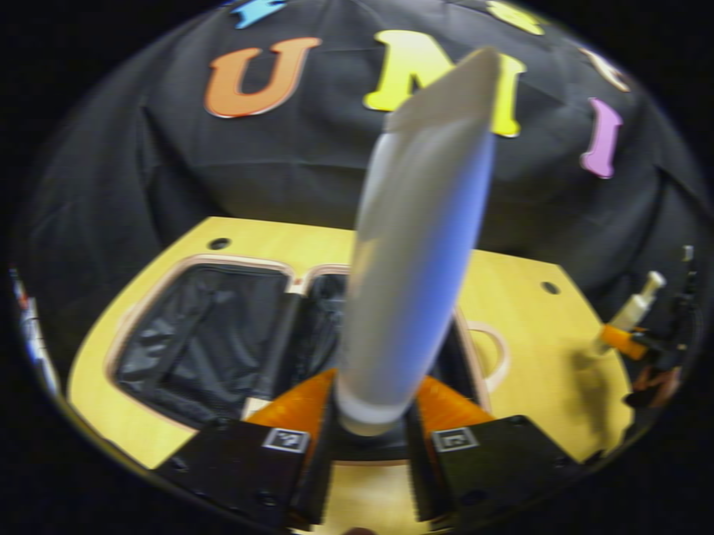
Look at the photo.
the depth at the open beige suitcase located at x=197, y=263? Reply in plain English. The open beige suitcase located at x=197, y=263 sits about 328 millimeters away.
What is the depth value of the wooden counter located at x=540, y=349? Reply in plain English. Somewhere near 294 millimeters.
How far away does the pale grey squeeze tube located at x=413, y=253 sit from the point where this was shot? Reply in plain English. I'd say 60 millimeters.
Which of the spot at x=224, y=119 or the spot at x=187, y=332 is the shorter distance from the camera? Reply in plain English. the spot at x=187, y=332
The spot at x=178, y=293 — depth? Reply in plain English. The spot at x=178, y=293 sits about 282 millimeters away.
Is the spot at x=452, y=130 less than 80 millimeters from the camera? Yes.
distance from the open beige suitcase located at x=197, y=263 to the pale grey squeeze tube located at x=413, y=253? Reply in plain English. 386 millimeters or so.
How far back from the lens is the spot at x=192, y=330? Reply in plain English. The camera is 237 millimeters from the spot at x=192, y=330.
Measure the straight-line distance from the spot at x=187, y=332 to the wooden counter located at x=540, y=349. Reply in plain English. Approximately 532 millimeters.
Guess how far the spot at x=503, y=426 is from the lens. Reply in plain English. 55 millimeters from the camera.
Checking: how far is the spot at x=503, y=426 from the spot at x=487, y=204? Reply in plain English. Best guess: 539 millimeters.
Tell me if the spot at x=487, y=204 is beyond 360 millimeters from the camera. Yes.
